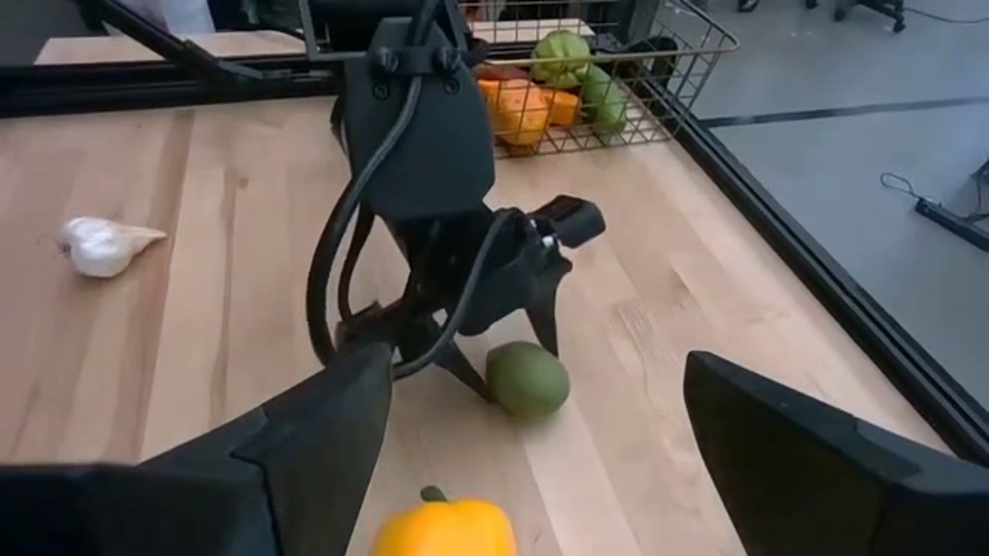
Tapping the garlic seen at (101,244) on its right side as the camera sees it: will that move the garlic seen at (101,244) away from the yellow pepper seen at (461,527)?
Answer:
yes
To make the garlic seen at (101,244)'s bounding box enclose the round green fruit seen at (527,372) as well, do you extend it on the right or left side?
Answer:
right
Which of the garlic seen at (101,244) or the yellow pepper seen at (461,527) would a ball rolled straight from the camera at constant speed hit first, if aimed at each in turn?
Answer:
the yellow pepper
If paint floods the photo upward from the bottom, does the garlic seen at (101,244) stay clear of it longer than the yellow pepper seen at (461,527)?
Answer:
yes
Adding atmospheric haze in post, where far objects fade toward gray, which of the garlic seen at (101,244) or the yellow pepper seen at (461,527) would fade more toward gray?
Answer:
the garlic
